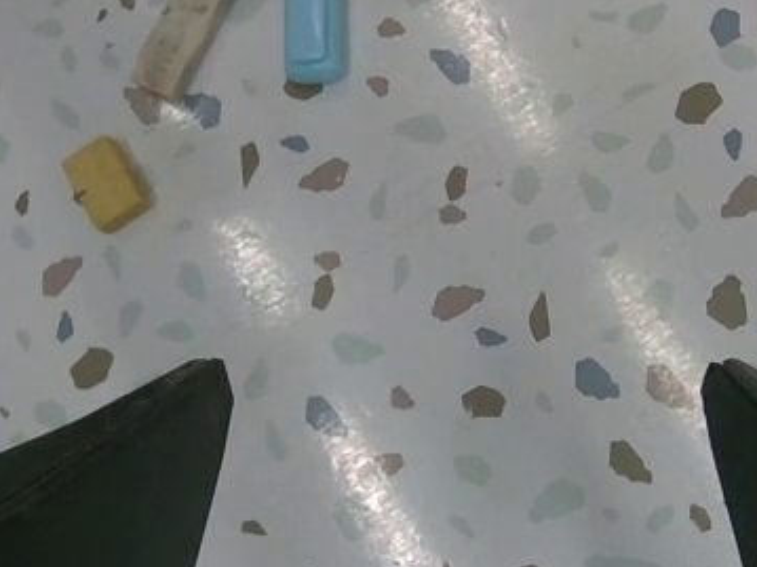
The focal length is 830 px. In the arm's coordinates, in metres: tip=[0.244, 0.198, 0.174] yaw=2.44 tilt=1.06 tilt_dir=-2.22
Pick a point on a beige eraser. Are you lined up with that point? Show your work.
Beige eraser: pixel (169, 57)
Going straight down, the gripper lands at: (509, 406)
Offset right in the image ≈ -0.135 m
Offset up in the image ≈ 0.138 m
Image right, in the arm's axes = (cos(yaw), sin(yaw)) = (cos(2.44), sin(2.44)) = (-0.764, 0.645)
Image up, in the arm's axes = (-sin(yaw), cos(yaw)) = (-0.645, -0.764)
Move = offset right × image right + offset up × image up = -0.135 × (-0.764, 0.645) + 0.138 × (-0.645, -0.764) = (0.014, -0.193) m
New position = tip + move = (0.244, 0.198) + (0.014, -0.193) = (0.258, 0.005) m
Distance to move = √(0.014² + (-0.193)²) = 0.194 m
Lined up (within 0.02 m)? 0.194 ≥ 0.02, so no
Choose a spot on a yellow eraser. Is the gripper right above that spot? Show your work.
Yellow eraser: pixel (104, 178)
Going straight down, the gripper lands at: (509, 406)
Offset right in the image ≈ -0.158 m
Offset up in the image ≈ 0.089 m
Image right, in the arm's axes = (cos(yaw), sin(yaw)) = (cos(2.44), sin(2.44)) = (-0.764, 0.645)
Image up, in the arm's axes = (-sin(yaw), cos(yaw)) = (-0.645, -0.764)
Move = offset right × image right + offset up × image up = -0.158 × (-0.764, 0.645) + 0.089 × (-0.645, -0.764) = (0.063, -0.170) m
New position = tip + move = (0.244, 0.198) + (0.063, -0.170) = (0.307, 0.028) m
Distance to move = √(0.063² + (-0.170)²) = 0.181 m
Lined up (within 0.02 m)? 0.181 ≥ 0.02, so no
